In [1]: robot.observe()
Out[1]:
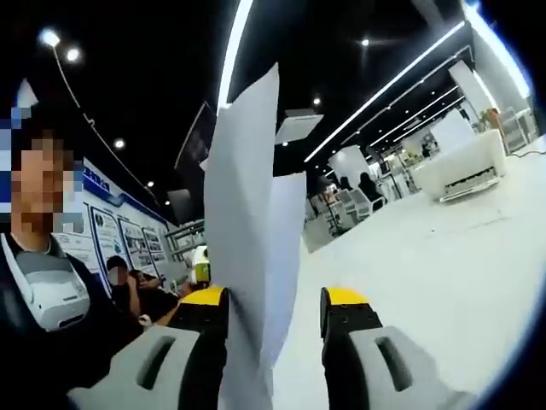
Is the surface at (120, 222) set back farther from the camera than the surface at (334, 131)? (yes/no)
No.
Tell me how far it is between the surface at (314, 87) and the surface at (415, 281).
~3.39m
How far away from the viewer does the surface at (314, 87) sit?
Estimated at 2.66m.
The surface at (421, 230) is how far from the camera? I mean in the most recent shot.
Close to 0.37m.
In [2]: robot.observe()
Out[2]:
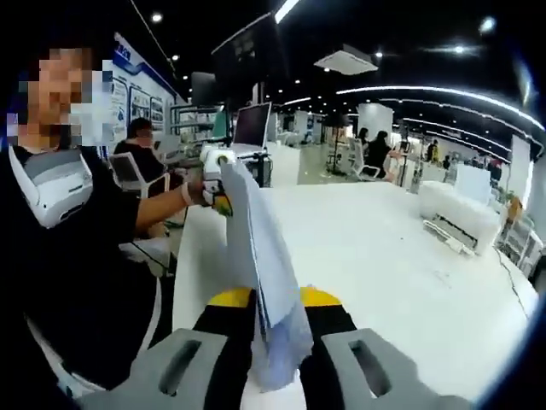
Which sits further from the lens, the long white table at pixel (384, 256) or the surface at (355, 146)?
The surface at (355, 146) is deeper.
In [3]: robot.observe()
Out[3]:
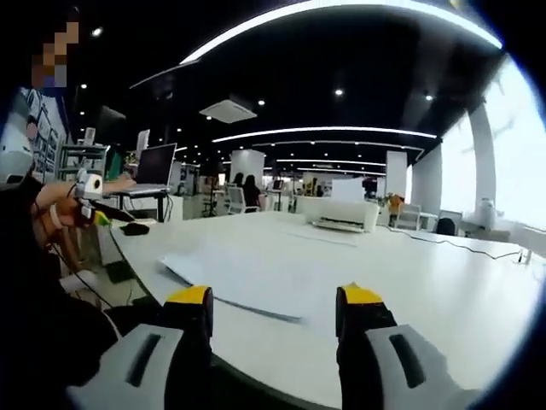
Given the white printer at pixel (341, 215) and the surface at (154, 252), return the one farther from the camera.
The farther one is the white printer at pixel (341, 215).
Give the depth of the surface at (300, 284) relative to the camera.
Its depth is about 0.32m.
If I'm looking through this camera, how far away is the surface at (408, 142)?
3.99m, roughly.
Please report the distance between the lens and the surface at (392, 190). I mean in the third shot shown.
Depth: 4.68m.
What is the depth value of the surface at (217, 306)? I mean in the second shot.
Close to 0.08m.
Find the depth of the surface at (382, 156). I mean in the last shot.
Its depth is about 5.18m.
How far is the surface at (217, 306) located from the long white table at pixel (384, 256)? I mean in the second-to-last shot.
I'd say 0.43m.
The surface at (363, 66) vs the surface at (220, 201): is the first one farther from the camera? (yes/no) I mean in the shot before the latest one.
Yes.
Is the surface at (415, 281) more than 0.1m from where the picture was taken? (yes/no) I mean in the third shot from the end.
Yes.
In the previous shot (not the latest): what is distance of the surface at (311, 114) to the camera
Roughly 5.14m.
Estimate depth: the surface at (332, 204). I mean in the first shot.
Around 4.61m.
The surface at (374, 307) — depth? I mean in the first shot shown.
Roughly 0.21m from the viewpoint.
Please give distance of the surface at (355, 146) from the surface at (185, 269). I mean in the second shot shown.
Roughly 3.43m.
